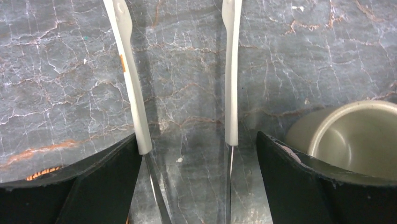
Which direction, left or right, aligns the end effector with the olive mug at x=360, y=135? right
